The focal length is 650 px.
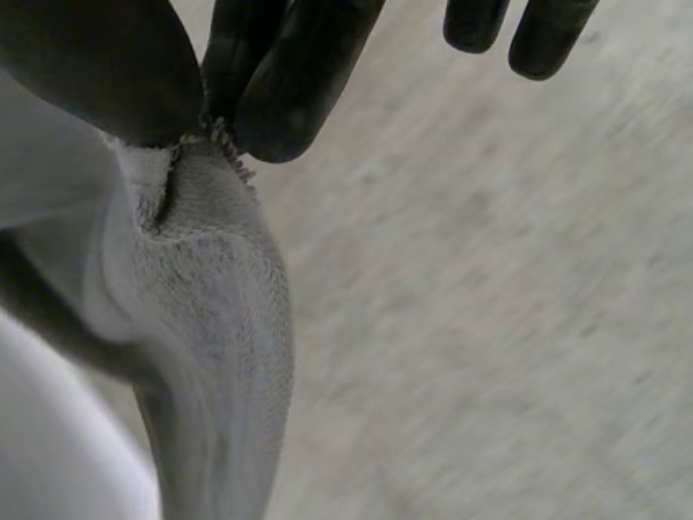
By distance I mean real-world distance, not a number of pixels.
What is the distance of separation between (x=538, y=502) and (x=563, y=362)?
11.1cm

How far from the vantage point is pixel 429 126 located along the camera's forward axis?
61.0cm

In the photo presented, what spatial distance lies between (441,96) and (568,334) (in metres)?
0.242

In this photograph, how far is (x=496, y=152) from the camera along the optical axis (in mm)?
587

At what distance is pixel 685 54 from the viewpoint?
55.3 centimetres

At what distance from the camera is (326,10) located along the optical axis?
0.406 ft

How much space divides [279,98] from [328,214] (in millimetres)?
505

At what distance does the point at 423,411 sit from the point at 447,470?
5.0cm

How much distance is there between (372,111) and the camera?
0.630m

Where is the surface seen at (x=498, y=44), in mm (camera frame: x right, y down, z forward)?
(141, -202, 605)

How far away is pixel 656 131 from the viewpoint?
1.806ft

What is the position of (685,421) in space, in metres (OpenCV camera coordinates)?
(0.252, 0.120, 0.512)

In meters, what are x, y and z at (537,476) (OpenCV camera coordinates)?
(0.150, 0.171, 0.535)

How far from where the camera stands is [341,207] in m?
0.623

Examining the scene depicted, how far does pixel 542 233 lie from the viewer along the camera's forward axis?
564 millimetres

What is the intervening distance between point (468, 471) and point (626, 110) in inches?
13.02

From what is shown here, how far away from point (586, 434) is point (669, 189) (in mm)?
207

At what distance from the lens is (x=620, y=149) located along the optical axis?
55.7cm
